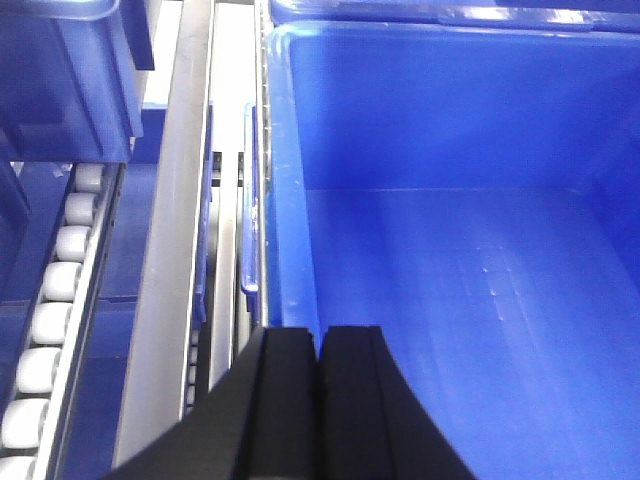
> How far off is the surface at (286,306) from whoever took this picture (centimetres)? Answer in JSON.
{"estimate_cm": 20.3}
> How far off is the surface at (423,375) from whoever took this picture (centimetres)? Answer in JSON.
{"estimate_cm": 35.6}
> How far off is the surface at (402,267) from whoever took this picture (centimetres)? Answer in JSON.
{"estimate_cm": 41.5}
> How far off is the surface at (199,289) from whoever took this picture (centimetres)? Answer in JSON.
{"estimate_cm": 36.1}
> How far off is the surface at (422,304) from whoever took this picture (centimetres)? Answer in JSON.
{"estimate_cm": 39.5}
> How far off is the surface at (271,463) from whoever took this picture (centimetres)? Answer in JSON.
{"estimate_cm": 7.5}
